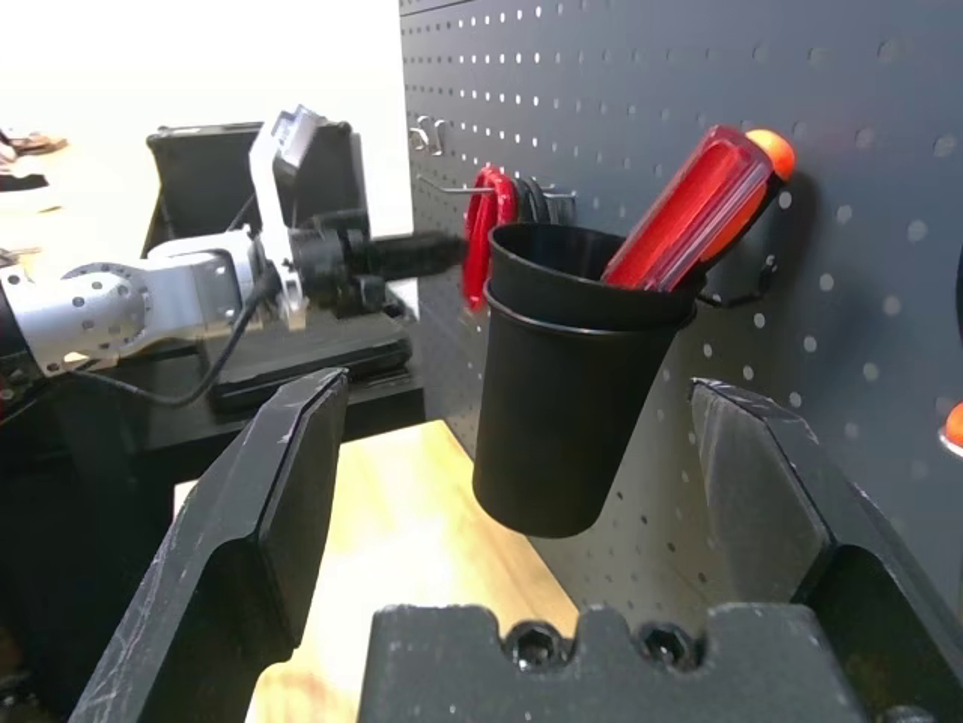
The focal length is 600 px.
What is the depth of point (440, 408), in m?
0.687
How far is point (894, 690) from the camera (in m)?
0.069
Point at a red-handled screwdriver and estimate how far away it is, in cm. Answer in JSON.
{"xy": [692, 193], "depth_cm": 17.9}
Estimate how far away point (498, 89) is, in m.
0.411
